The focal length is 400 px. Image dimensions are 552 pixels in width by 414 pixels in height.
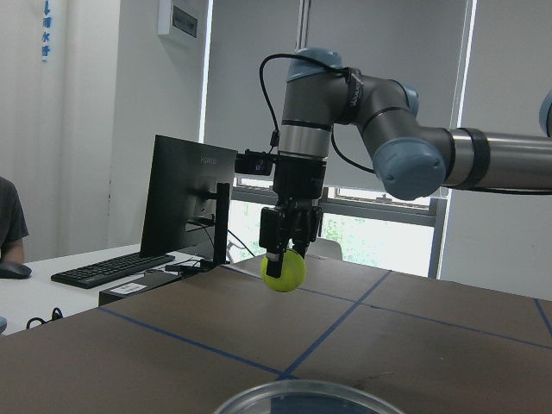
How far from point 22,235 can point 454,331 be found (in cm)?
164.6

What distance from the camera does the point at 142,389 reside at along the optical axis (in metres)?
0.508

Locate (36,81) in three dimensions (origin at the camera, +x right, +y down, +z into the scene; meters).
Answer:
(-1.404, -0.747, 2.339)

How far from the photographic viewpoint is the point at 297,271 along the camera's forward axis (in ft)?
2.038

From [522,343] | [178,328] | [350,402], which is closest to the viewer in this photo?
[350,402]

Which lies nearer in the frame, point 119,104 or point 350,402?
point 350,402

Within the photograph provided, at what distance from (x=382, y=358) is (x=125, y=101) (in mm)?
2118

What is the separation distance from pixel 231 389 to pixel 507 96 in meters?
2.217

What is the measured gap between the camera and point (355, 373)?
1.975 ft

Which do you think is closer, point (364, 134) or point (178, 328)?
point (364, 134)

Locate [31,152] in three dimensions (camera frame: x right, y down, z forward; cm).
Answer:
(-143.7, -33.2, 234.5)

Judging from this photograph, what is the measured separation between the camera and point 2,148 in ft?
7.425

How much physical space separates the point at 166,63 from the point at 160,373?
237.9 cm

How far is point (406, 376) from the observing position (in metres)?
0.605

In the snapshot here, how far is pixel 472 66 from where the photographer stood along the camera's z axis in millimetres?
2193

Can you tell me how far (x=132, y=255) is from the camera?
147.1cm

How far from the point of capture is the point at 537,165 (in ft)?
1.776

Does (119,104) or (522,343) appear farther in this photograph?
(119,104)

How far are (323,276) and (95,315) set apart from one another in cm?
61.1

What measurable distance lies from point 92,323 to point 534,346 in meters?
0.818

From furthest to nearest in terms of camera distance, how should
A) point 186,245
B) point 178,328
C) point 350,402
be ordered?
point 186,245 > point 178,328 > point 350,402

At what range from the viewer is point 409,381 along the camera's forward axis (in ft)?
1.938

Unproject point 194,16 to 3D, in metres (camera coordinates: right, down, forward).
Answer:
(-0.554, -1.303, 2.714)
